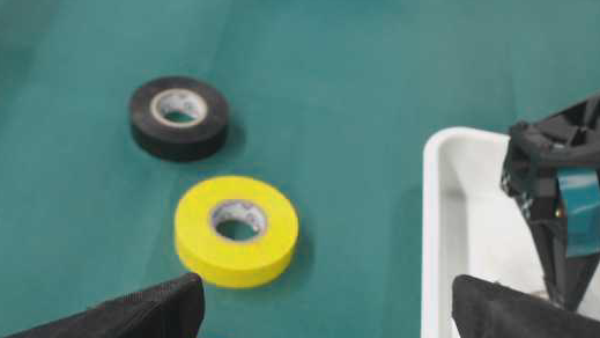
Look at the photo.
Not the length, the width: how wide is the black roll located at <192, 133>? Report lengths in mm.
63 millimeters.
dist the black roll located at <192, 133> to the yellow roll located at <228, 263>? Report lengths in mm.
110 millimeters.
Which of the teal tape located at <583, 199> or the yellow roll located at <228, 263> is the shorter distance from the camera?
The teal tape.
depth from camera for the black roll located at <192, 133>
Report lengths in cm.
49.4 centimeters.
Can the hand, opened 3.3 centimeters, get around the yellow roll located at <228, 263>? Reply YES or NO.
NO.
